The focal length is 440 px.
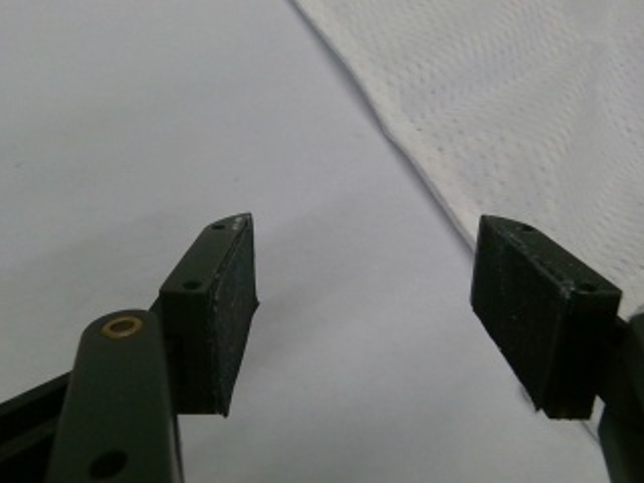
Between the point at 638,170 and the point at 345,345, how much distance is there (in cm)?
18.7

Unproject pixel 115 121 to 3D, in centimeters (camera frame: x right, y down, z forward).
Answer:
(-7.4, -4.3, 15.5)

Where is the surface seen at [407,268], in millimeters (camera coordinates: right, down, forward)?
(31, 10, 159)

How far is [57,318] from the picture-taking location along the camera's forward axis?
0.407 ft

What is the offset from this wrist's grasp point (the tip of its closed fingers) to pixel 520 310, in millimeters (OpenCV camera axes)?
(29, 7, -26)

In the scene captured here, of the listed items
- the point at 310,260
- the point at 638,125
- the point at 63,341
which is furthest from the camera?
the point at 638,125

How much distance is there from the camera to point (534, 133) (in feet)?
0.689

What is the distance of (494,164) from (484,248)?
0.345 feet

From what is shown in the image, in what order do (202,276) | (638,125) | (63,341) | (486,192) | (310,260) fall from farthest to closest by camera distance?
(638,125), (486,192), (310,260), (63,341), (202,276)

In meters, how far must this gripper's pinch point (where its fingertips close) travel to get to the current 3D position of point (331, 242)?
0.044

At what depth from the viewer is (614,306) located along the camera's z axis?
0.239 ft

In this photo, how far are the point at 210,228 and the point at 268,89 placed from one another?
10.1 centimetres

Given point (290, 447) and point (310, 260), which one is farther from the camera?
point (310, 260)

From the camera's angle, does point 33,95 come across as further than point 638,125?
No

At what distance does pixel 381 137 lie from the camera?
183mm

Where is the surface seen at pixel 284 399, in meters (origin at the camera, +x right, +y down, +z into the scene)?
(-0.011, 0.047, 0.130)

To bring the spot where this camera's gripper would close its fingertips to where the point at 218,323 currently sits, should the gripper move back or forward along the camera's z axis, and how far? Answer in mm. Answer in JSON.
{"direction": "back", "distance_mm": 37}

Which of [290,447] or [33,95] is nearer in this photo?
[290,447]

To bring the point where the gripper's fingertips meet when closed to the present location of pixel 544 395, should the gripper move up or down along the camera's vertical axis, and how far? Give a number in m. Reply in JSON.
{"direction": "down", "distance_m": 0.021}

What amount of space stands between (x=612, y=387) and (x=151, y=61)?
180 millimetres

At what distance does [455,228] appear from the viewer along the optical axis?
173mm

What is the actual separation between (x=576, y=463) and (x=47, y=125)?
21.5cm

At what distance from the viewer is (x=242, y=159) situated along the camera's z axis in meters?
0.162

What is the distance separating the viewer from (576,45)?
0.833 feet

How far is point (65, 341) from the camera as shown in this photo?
0.122 m

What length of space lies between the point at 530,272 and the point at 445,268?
81 millimetres

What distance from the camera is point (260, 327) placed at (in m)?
0.138
